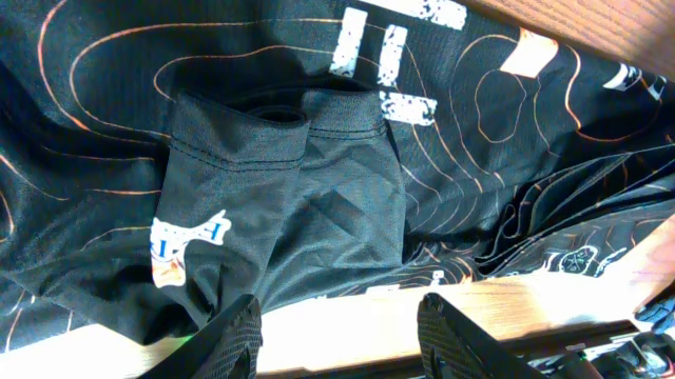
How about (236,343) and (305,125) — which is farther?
(305,125)

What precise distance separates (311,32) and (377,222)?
95 millimetres

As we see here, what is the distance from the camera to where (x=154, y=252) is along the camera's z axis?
13.8 centimetres

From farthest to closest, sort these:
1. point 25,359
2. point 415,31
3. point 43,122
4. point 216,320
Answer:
point 25,359
point 415,31
point 43,122
point 216,320

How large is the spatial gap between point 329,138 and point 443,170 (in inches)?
2.95

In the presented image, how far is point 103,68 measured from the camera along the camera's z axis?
0.102m

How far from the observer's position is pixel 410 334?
335mm

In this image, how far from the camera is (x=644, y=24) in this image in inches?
6.74

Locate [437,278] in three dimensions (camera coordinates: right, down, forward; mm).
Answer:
(74, 67, 260)

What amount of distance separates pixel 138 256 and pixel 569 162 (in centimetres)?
24.7

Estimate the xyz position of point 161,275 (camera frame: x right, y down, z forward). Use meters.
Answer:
(-0.079, 0.038, 0.152)

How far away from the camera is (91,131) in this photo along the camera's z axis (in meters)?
0.109

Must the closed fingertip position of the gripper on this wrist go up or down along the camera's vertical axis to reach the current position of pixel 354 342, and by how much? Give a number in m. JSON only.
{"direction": "down", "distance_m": 0.104}

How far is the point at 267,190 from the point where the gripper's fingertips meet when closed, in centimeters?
5.9

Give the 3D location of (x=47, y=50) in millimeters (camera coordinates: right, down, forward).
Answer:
(-79, -38, 92)

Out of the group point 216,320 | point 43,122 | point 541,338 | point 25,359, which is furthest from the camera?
point 541,338

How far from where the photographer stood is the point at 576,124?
199 millimetres

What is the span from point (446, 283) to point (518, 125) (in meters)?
0.141

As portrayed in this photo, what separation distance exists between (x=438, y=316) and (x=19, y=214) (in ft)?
0.396

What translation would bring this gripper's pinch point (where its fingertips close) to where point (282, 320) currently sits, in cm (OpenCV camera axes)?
(-4.1, 6.1, 15.2)

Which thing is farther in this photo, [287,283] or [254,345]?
[287,283]

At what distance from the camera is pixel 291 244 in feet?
0.568

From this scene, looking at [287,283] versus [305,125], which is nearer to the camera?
[305,125]

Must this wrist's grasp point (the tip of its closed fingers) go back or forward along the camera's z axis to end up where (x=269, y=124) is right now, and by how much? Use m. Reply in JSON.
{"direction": "forward", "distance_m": 0.019}

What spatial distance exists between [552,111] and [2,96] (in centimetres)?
22.6

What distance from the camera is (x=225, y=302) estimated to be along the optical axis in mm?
183

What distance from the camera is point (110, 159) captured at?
0.375 ft
